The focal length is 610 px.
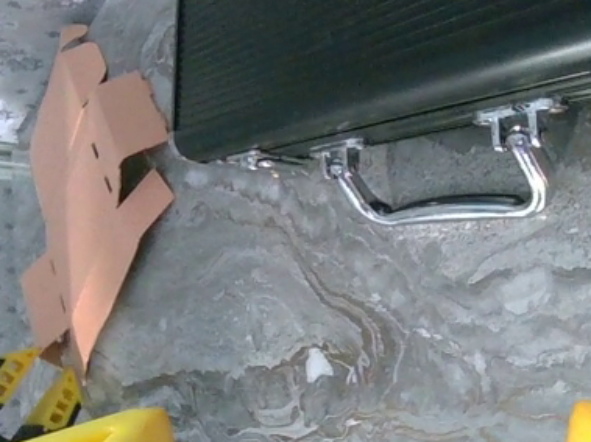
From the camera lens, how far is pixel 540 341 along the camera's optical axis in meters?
0.225

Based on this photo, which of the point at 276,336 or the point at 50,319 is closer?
the point at 276,336

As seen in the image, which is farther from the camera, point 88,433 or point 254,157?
point 254,157

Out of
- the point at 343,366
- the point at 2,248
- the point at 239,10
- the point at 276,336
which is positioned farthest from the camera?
the point at 2,248

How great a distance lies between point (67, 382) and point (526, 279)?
1.473 ft

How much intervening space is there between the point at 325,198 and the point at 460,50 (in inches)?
6.17

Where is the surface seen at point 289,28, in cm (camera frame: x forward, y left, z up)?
(25.6, 0.2, 8.1)

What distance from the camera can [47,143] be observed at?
2.218ft

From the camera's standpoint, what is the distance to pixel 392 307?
287mm

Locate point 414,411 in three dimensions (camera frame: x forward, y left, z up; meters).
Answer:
(0.273, -0.054, -0.086)

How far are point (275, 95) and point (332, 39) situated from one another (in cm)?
4.0

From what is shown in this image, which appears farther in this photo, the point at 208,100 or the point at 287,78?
the point at 208,100

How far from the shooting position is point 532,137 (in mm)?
200

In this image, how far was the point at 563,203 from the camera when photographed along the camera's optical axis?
0.723 ft

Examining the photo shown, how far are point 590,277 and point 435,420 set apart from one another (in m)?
0.096

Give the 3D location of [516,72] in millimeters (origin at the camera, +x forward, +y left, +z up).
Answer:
(175, -66, 45)

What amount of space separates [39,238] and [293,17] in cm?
55.8

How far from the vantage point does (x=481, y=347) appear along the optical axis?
0.246 meters

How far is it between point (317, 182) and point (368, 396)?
11.6 centimetres

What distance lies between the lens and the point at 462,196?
9.79 inches

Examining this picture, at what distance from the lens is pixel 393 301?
28.6 cm

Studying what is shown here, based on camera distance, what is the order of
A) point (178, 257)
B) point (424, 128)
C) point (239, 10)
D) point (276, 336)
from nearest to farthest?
point (424, 128)
point (239, 10)
point (276, 336)
point (178, 257)

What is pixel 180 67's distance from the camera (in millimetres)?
332
